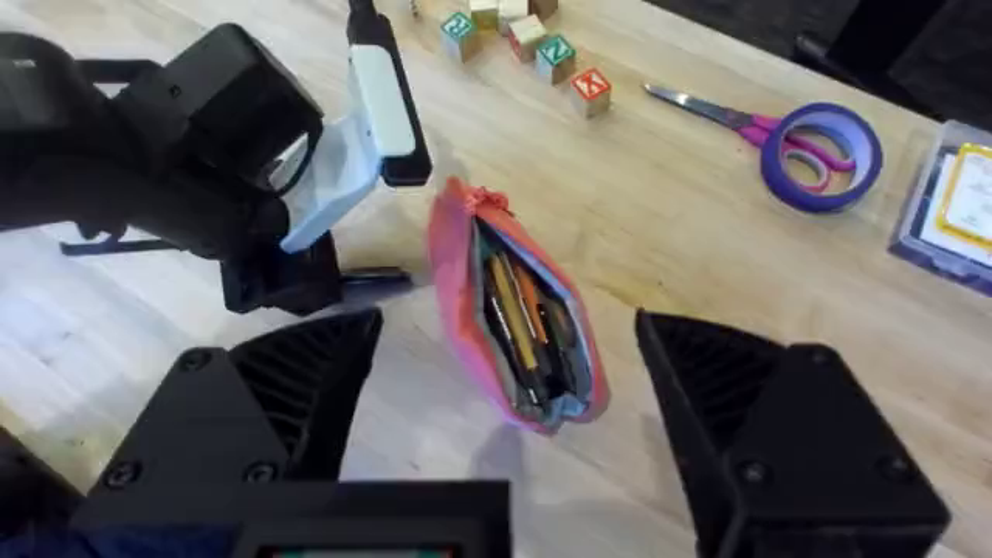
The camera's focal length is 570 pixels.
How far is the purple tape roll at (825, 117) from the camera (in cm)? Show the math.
Actual size ≈ 9.8 cm
Edges: (787, 203), (856, 115)
Size in the image = √((856 − 787)² + (203 − 115)²) = 112 px
Depth = focal length × actual size ÷ size in the image = 570 × 9.8 ÷ 112 = 49.9 cm
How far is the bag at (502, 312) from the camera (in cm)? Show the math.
Actual size ≈ 10.1 cm
Edges: (454, 350), (558, 269)
Size in the image = √((558 − 454)² + (350 − 269)²) = 132 px
Depth = focal length × actual size ÷ size in the image = 570 × 10.1 ÷ 132 = 43.6 cm
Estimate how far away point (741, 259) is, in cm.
51.3
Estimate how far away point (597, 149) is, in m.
0.560
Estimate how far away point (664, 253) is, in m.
0.519
